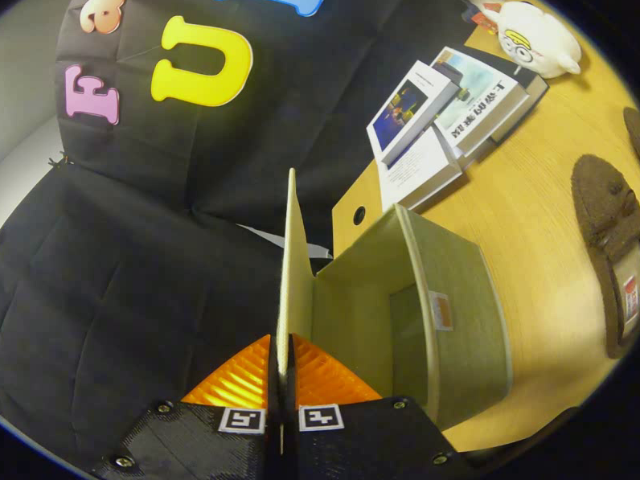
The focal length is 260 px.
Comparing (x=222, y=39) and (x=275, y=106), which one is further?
(x=275, y=106)

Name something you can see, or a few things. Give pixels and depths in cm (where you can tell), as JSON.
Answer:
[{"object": "brown slipper", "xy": [613, 243]}, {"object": "storage box", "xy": [443, 311], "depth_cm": 19.4}, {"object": "tag", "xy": [630, 297]}, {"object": "white plush toy", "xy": [535, 38]}, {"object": "wooden table", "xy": [531, 207]}]

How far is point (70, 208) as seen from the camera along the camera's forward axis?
0.650m

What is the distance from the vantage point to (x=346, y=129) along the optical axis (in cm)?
70.5

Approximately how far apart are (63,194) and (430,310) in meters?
1.217

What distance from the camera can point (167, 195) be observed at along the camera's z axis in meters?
0.935

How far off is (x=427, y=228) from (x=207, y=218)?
2.987 feet

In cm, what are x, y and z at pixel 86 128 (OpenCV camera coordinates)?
(-89.8, -51.2, 63.5)

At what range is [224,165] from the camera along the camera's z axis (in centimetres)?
82.9

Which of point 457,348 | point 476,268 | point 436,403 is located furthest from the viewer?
point 476,268

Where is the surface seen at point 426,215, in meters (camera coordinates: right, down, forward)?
(0.197, -0.049, 0.455)

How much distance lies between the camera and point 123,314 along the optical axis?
1.981 ft

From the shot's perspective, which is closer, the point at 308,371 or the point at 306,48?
the point at 308,371

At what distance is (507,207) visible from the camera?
0.965 ft

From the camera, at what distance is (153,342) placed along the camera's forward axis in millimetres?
609

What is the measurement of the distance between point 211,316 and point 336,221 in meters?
0.547

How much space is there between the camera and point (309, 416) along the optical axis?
66 mm

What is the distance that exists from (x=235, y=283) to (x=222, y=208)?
1.183 ft
